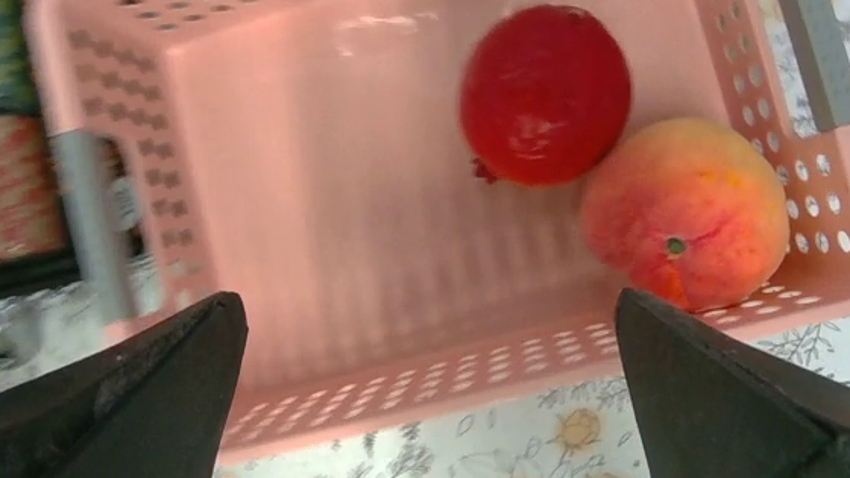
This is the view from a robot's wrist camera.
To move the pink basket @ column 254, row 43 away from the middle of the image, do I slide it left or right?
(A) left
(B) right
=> A
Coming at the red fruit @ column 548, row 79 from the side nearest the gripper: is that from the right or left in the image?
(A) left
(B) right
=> A
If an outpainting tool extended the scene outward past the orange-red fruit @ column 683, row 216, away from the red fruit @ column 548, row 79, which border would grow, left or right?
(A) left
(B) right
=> B
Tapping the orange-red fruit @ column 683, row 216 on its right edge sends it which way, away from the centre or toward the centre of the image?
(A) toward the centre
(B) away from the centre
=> A
